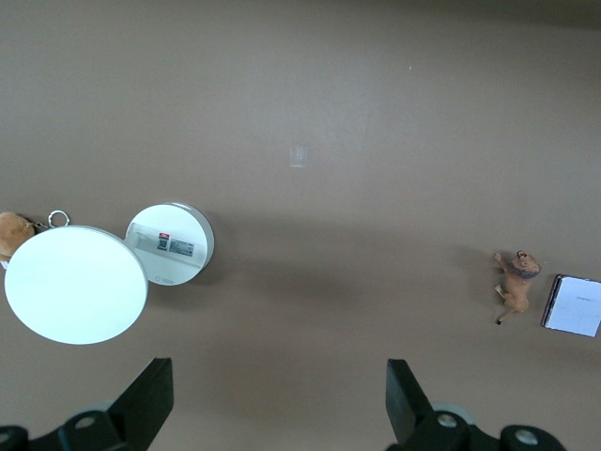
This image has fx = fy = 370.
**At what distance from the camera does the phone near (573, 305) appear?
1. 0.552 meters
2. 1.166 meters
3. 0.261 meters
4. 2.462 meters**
1. 0.552 meters

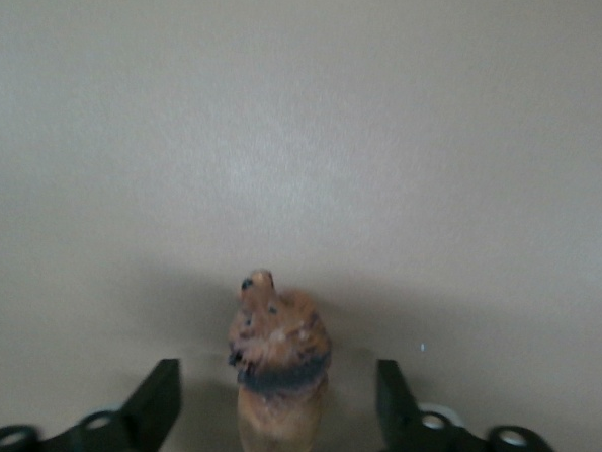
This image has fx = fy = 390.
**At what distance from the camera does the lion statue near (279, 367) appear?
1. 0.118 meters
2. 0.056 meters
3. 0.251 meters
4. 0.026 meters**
1. 0.118 meters

